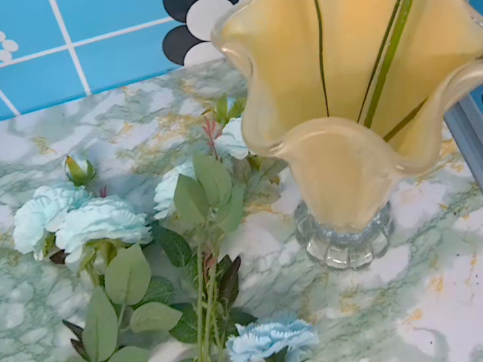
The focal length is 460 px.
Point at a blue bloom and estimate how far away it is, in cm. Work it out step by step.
Location: (275, 335)
Edges: (231, 361), (315, 333)
Size in the image = √((315 - 231)² + (361 - 333)²) = 89 px
Real size ≈ 6.6 cm
Distance = focal length · real size / size in the image = 460 · 6.6 / 89 = 34.1 cm
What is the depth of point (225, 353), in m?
0.385
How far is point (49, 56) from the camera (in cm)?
49.9
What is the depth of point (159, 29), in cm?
50.5
